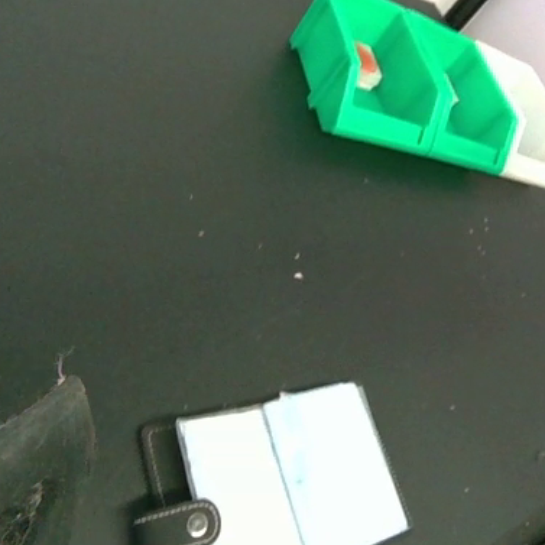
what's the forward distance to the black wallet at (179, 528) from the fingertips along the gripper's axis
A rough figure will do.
10 cm
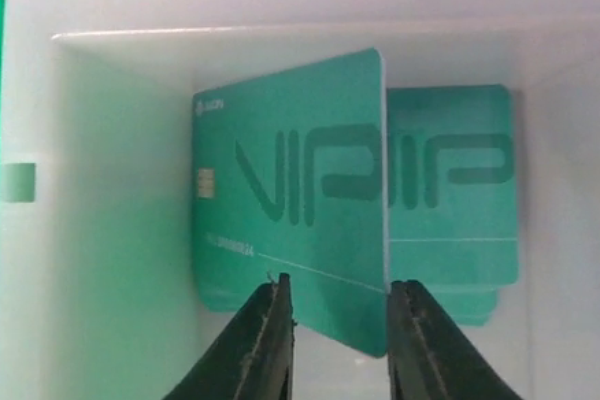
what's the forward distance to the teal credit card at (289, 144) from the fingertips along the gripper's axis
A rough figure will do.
3 cm
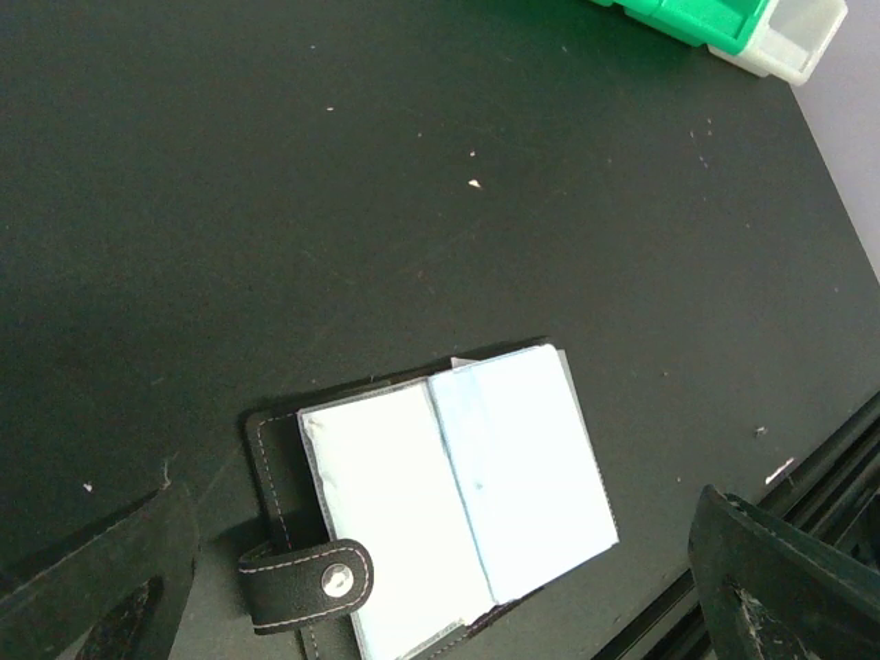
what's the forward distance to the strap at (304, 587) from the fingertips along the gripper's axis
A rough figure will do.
4 cm
